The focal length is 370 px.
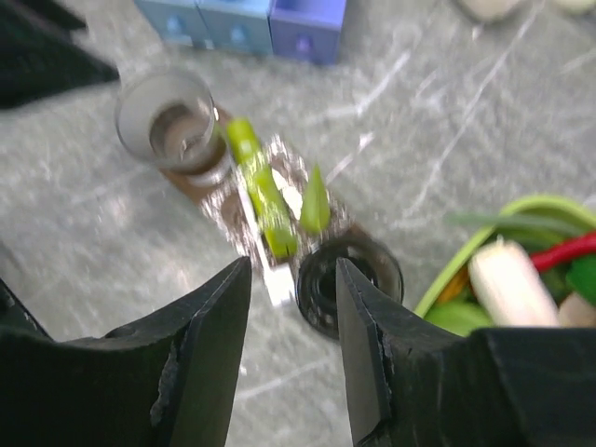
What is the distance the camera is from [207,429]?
0.088m

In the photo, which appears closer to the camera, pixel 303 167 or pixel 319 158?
pixel 303 167

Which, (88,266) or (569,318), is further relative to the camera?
(88,266)

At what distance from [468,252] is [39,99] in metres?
0.345

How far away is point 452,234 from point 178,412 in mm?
396

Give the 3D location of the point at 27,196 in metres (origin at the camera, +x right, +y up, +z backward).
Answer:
(-0.333, 0.031, -0.436)

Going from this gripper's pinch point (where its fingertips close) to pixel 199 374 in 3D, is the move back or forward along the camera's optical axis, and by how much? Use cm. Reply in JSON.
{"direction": "back", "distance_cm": 6.8}

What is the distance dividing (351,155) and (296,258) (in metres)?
0.177

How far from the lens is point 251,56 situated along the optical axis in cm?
44.9

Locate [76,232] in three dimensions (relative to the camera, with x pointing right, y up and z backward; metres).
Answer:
(-0.268, -0.013, -0.428)

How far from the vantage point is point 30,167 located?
17.33 inches

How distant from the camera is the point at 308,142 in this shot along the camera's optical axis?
0.433 m

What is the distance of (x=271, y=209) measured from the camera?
317mm

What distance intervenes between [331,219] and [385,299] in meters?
0.196

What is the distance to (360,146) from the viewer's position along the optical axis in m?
0.431

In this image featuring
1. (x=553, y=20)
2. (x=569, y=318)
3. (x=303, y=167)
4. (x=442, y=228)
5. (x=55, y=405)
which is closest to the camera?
(x=55, y=405)

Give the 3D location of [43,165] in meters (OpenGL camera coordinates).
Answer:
(-0.317, 0.068, -0.440)

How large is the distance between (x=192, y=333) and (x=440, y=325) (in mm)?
287

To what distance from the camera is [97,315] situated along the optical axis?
0.415 meters

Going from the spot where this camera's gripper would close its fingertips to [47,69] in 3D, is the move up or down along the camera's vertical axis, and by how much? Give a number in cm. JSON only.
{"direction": "up", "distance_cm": 10.8}

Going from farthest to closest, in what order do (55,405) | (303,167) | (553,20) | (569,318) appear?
(553,20)
(569,318)
(303,167)
(55,405)

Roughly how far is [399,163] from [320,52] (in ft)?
0.516

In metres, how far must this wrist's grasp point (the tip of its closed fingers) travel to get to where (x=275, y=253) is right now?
0.161

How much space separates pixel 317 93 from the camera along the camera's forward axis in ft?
1.446

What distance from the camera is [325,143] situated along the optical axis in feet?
1.419

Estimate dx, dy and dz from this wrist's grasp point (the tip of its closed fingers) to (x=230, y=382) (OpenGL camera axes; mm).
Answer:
(-18, -32, 36)

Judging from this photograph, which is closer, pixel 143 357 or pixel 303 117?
pixel 143 357
